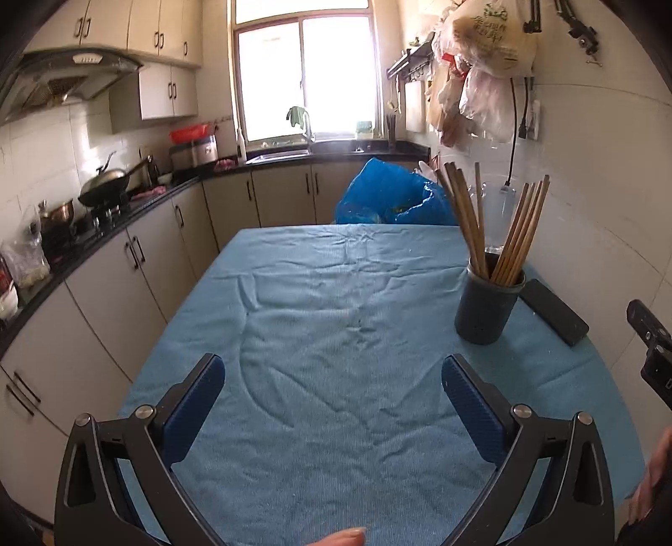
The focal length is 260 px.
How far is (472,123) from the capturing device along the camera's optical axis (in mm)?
753

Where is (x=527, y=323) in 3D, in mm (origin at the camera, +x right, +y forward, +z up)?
(309, 323, -68)

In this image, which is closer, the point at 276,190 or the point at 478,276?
the point at 478,276

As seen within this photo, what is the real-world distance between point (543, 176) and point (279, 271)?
70.5cm

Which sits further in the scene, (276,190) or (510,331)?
(276,190)

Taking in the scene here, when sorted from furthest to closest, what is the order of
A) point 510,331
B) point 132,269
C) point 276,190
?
1. point 276,190
2. point 132,269
3. point 510,331

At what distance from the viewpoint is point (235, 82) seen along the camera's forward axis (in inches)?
60.66

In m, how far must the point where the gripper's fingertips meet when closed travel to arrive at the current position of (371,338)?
0.21

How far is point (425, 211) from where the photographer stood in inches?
26.72

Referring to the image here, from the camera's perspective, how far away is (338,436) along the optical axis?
22.1cm

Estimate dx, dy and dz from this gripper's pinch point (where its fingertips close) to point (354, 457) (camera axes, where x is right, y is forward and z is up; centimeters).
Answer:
(2.0, 7.1, -13.0)

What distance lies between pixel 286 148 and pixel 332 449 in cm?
204.4

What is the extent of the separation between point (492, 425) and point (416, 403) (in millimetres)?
205

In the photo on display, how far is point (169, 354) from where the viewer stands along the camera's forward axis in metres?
0.30

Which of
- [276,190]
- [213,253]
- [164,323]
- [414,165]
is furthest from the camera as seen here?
[213,253]

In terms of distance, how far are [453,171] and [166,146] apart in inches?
88.79

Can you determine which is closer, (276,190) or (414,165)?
(414,165)

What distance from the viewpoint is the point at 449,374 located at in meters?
0.10

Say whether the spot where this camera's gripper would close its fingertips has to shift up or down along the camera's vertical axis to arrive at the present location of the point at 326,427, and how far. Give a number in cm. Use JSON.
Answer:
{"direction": "down", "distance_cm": 11.2}

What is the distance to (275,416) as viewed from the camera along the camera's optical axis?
24.1 centimetres

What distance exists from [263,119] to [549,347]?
227.5 cm

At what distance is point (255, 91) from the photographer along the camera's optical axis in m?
1.64

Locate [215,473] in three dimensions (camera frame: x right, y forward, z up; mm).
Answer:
(-115, 179, -186)

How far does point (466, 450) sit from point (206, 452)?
0.26 metres

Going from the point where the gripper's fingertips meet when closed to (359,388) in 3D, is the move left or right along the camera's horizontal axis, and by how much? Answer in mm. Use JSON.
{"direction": "right", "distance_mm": 29}

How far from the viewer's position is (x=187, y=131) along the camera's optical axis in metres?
1.46

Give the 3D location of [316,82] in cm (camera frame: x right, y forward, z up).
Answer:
(-14.0, 159.8, 157.3)
